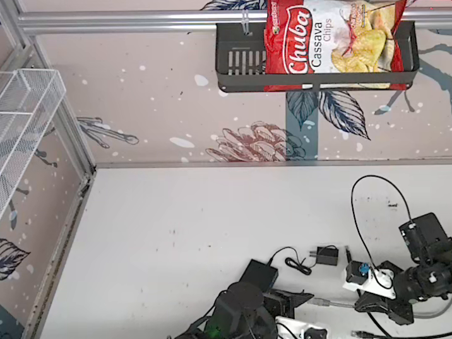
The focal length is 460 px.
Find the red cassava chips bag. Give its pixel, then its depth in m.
(305, 35), 0.909 m
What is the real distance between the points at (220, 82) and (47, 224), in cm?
61.2
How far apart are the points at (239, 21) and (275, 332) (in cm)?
61.8
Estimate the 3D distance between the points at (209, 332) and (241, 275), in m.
0.315
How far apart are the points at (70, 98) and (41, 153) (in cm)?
15.4
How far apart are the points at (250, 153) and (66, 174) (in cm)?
48.8
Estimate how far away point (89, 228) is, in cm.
113.1
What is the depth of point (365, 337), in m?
0.921
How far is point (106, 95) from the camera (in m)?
1.142
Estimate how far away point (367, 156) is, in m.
1.280
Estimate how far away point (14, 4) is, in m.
0.930
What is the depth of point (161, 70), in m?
1.087
